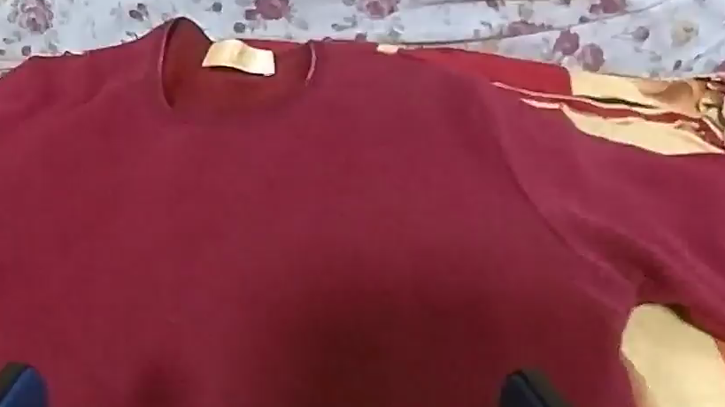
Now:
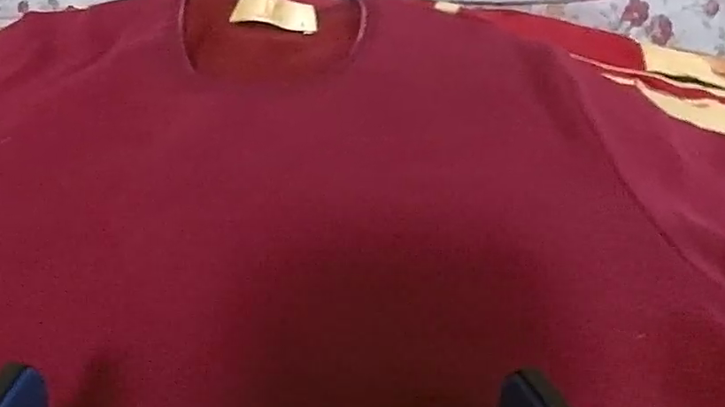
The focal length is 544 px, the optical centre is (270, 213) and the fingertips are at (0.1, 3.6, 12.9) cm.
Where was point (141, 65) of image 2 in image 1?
[127, 104]
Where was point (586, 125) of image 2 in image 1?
[494, 146]
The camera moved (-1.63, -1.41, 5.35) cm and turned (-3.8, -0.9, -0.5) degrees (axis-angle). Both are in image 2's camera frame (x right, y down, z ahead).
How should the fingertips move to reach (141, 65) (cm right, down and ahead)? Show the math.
In image 1: (127, 104)
Lens distortion: small
Without the rotation = (127, 104) rotated by (3.8, 0.9, 0.5) degrees = (135, 65)
Parallax in x = 135 - 141 = -6 px, too small to triangulate
Depth by eye ~ 24.9 cm
Right of the camera ~ -6.2 cm
Down from the camera ~ -7.1 cm
From the fingertips = (right, down, depth) - fingertips = (-6.2, -7.1, 24.9) - (0.1, 3.6, 12.9) = (-6.3, -10.7, 12.0) cm
Would the fingertips close on that exact spot? no
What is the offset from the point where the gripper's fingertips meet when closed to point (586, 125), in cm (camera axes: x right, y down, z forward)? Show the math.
In image 1: (494, 146)
Lens distortion: too large to triangulate
Depth by eye ~ 20.2 cm
Right of the camera ~ 13.5 cm
Down from the camera ~ -3.8 cm
From the fingertips = (right, down, depth) - fingertips = (13.5, -3.8, 20.2) - (0.1, 3.6, 12.9) = (13.4, -7.4, 7.3) cm
Would the fingertips close on that exact spot? no
